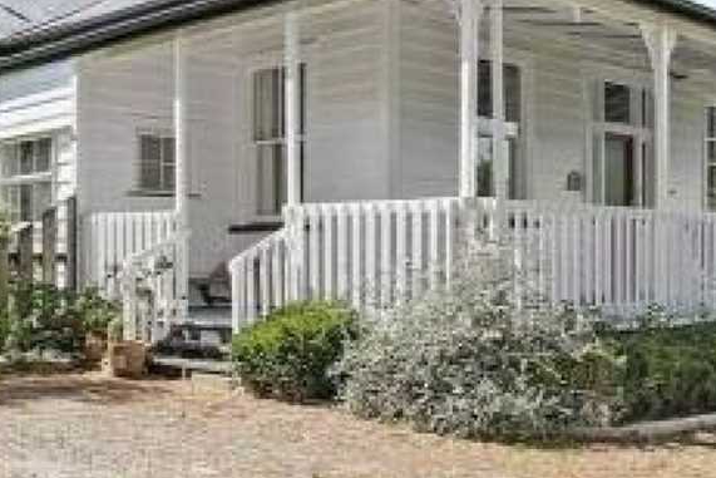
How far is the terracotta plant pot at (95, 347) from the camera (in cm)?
1332.8
